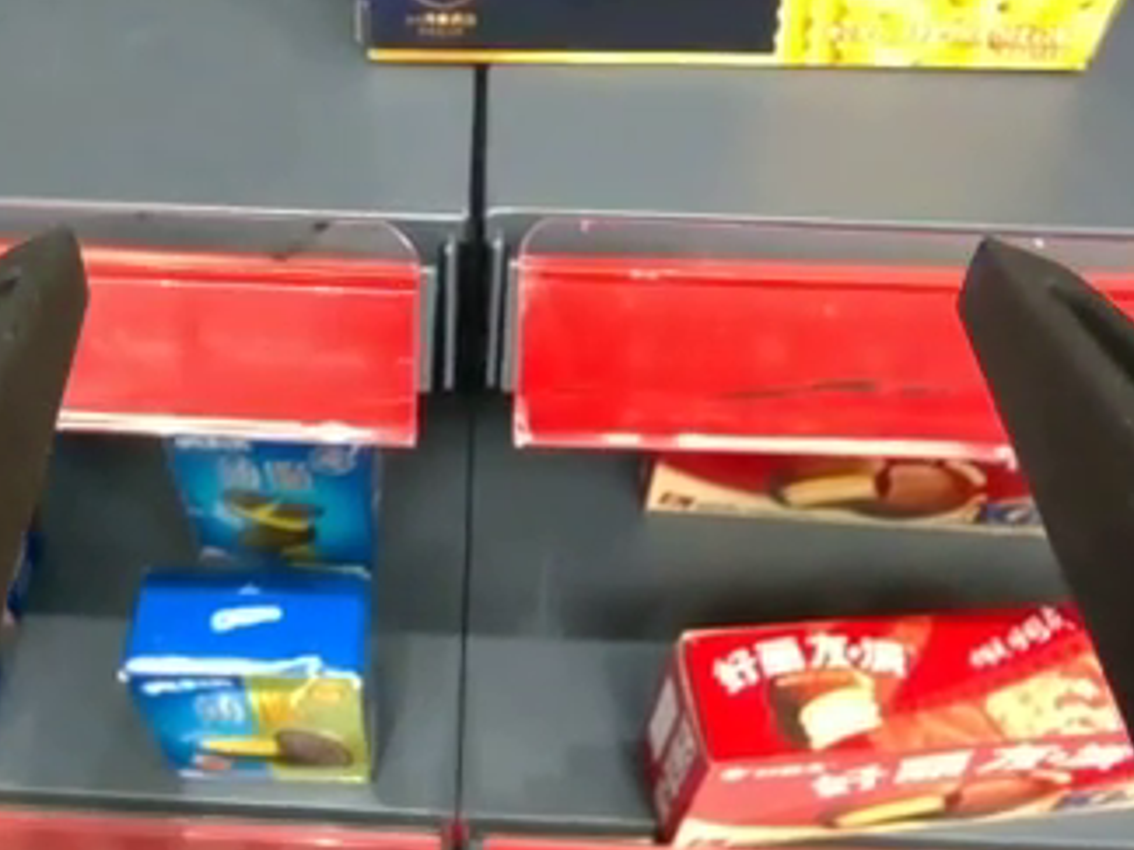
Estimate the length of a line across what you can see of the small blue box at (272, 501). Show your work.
Real size ≈ 9.5 cm
Edge pixels: (184, 497), (377, 506)
Size in pixels = sqrt((377 - 184)^2 + (506 - 497)^2) = 193 px
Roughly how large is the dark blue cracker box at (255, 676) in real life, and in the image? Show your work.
Real size ≈ 9.8 cm
Edge pixels: (124, 676), (365, 676)
Size in pixels = 365 - 124 = 241 px
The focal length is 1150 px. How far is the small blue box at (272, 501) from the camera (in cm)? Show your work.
Depth = focal length * real size / size in pixels = 1150 * 9.5 / 193 = 56.6 cm
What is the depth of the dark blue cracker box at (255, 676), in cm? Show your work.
Depth = focal length * real size / size in pixels = 1150 * 9.8 / 241 = 46.8 cm
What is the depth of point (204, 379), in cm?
24.5
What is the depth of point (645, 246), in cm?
23.2
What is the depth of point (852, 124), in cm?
25.0
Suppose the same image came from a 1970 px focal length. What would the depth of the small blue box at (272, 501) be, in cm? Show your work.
Depth = focal length * real size / size in pixels = 1970 * 9.5 / 193 = 97.0 cm
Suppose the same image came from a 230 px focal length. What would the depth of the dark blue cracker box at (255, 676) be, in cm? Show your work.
Depth = focal length * real size / size in pixels = 230 * 9.8 / 241 = 9.4 cm
